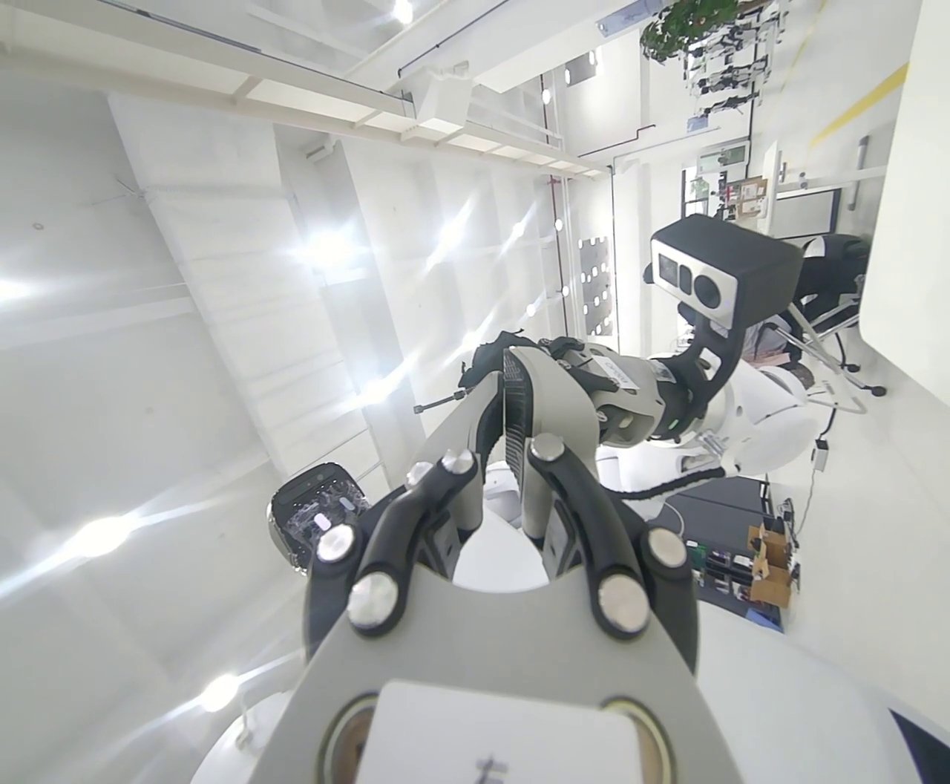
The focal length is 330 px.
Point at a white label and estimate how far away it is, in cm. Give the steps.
Position in the image: (427, 733)
Edges: (370, 732), (635, 732)
Apparent size = 635 - 370 = 265 px
Real size ~ 3.5 cm
Distance from the camera = focal length * real size / apparent size = 330 * 3.5 / 265 = 4.4 cm
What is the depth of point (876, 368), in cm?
206.6
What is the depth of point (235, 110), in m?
3.726
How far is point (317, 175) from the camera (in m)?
4.627
